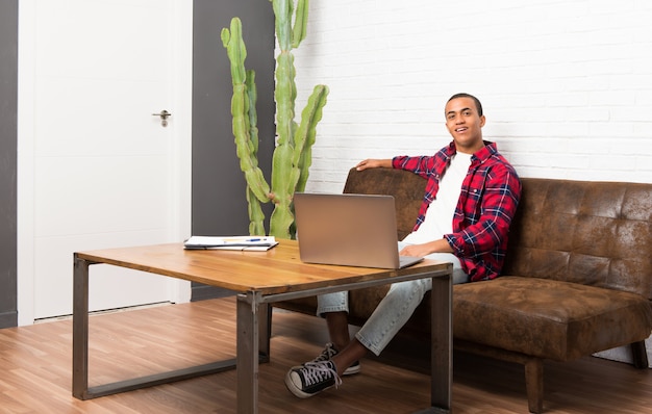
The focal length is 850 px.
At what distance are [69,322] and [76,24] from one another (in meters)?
1.49

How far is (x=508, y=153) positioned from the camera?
3.80 m

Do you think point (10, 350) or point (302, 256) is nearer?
point (302, 256)

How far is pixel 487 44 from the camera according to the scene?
3.89 meters

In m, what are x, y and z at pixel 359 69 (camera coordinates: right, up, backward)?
(0.18, 0.74, -4.54)

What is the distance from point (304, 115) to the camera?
433cm

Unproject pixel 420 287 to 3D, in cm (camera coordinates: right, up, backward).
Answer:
(33, -28, -292)

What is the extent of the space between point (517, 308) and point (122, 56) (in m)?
2.61

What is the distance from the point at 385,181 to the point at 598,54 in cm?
108

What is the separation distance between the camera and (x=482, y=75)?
154 inches

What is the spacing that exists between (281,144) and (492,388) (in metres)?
1.83

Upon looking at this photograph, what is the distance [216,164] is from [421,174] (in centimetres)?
148

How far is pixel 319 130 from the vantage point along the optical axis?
4.80m

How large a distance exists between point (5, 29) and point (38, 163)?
0.65 meters

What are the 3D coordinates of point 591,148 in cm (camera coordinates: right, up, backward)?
(110, 25, -352)

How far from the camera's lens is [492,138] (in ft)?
12.7

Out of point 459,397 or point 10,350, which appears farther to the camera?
point 10,350

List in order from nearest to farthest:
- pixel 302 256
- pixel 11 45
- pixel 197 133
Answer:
pixel 302 256 → pixel 11 45 → pixel 197 133

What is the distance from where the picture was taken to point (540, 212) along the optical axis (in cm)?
335

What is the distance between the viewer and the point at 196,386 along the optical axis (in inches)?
121

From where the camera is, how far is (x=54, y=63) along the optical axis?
416 centimetres

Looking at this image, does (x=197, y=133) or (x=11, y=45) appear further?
(x=197, y=133)

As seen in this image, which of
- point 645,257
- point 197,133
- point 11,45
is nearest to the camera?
point 645,257
